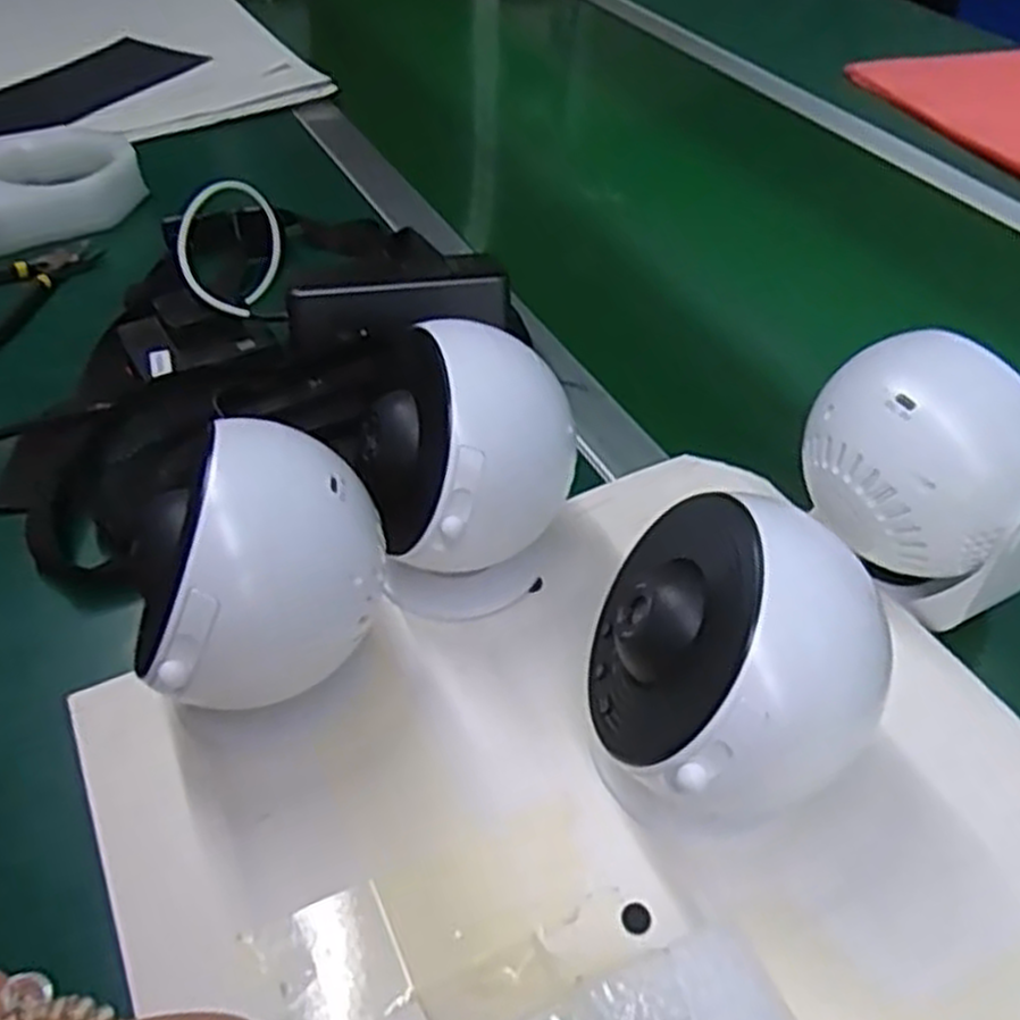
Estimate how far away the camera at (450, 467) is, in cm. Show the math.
Opposite edges: (463, 319), (463, 617)
Actual size: about 13.1 cm
Size in pixels = 617 - 319 = 298 px
Focal length: about 890 px
Depth = focal length * actual size / size in pixels = 890 * 13.1 / 298 = 39.1 cm
